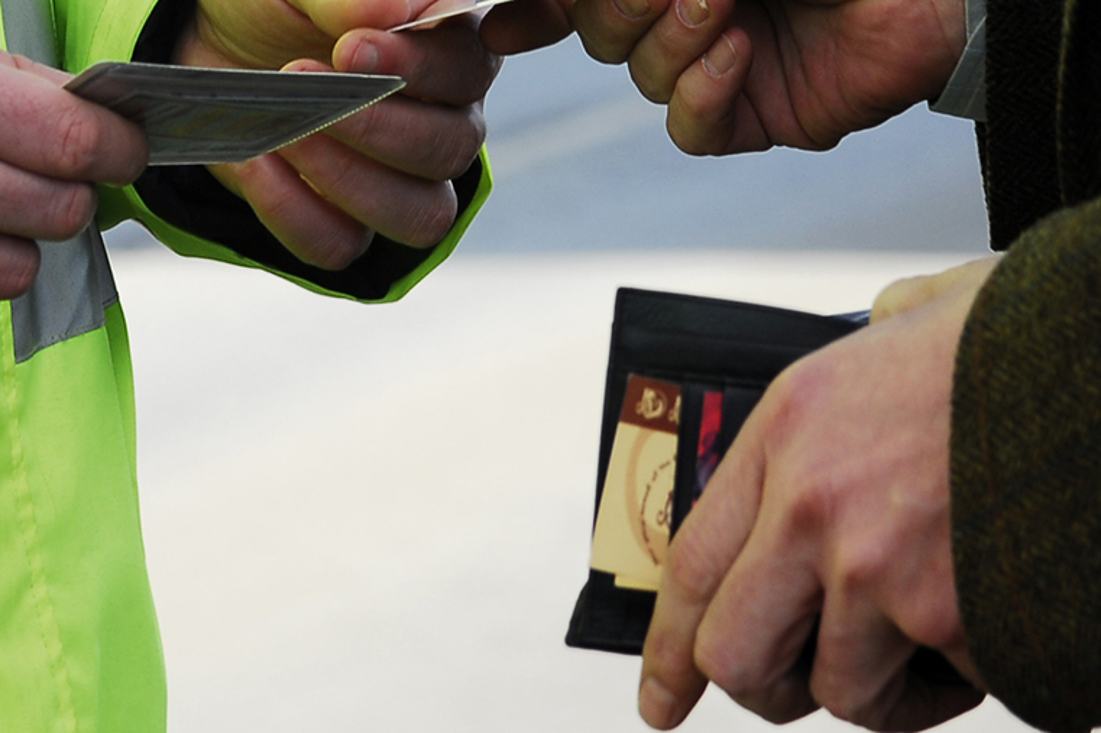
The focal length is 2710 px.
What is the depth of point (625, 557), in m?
0.749
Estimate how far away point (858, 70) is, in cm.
93.3
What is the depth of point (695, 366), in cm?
75.3
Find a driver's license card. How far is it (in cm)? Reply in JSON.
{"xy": [226, 107], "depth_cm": 72.0}
